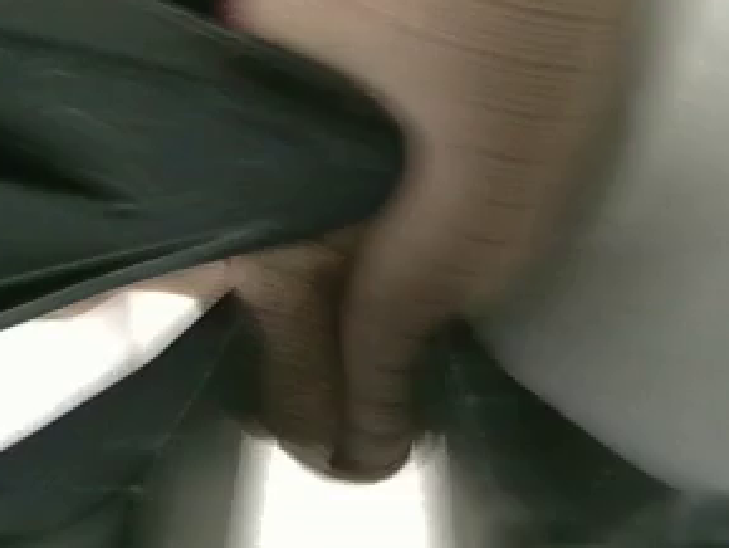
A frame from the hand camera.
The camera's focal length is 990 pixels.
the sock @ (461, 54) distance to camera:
106 mm
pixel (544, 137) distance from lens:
109 mm
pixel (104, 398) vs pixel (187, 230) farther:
Pixel (187, 230)
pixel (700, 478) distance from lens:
129 mm
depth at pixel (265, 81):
110 mm
